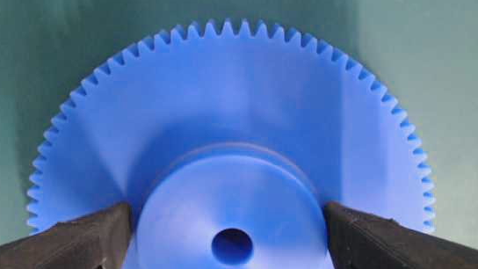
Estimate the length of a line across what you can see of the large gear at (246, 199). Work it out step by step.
Actual size ≈ 12.7 cm
Opposite edges: (30, 202), (433, 197)
Apparent size = √((433 - 30)² + (202 - 197)²) = 403 px
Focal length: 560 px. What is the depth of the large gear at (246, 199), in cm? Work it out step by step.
Distance from the camera = focal length · actual size / apparent size = 560 · 12.7 / 403 = 17.6 cm
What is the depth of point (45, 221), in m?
0.176
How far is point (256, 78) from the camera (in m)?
0.163
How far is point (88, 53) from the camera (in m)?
0.171
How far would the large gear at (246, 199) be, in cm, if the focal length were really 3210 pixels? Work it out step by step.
Distance from the camera = focal length · actual size / apparent size = 3210 · 12.7 / 403 = 101.2 cm
